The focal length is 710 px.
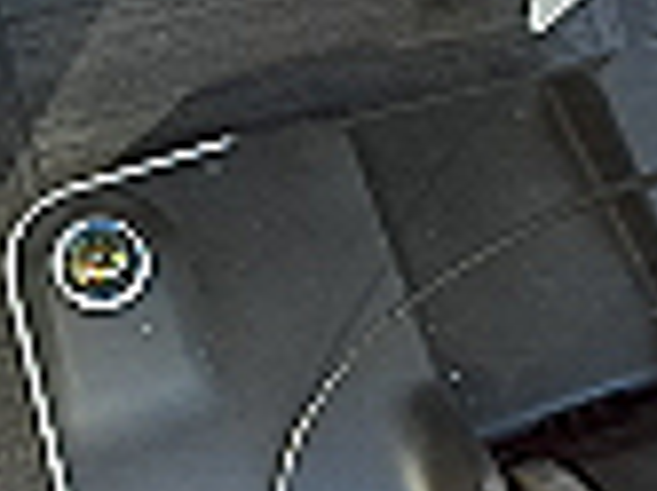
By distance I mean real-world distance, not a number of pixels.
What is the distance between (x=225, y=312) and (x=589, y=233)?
0.277m

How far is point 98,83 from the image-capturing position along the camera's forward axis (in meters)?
0.714

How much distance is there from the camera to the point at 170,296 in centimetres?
42.3

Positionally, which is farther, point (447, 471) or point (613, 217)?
point (613, 217)

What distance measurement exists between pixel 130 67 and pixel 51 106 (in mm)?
87

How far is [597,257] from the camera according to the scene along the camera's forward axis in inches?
20.43

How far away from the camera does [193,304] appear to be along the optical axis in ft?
1.393

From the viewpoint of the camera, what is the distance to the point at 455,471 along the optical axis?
15.99 inches

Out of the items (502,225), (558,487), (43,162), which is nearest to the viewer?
(558,487)

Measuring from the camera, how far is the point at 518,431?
458 millimetres

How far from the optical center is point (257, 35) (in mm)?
762

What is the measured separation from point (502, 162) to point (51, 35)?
46.0cm

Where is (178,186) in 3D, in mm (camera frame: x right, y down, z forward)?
(-94, -36, 446)

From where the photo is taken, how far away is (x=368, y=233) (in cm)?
46.0

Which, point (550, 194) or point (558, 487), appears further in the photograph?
point (550, 194)

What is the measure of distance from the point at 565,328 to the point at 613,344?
0.117 ft

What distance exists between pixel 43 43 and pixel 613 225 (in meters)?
0.552

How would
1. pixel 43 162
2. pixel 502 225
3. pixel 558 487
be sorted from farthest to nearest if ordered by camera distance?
pixel 43 162, pixel 502 225, pixel 558 487

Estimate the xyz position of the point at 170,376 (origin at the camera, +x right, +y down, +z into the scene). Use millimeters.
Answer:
(-92, 76, 410)

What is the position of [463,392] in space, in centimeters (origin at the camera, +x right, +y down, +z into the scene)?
(8.8, 9.7, 46.3)

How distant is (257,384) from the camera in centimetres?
41.8

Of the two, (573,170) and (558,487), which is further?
(573,170)

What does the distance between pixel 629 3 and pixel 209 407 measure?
74.5cm
